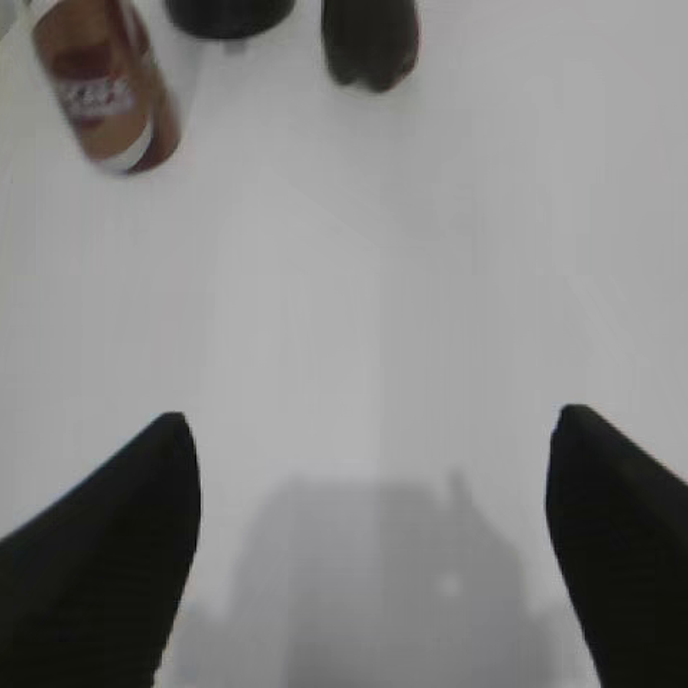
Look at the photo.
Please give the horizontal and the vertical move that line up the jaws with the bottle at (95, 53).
left: 11.7 cm / up: 5.0 cm

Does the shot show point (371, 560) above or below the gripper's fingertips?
below

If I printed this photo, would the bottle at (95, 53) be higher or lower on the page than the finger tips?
higher

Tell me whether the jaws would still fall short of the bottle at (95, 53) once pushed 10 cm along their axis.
yes

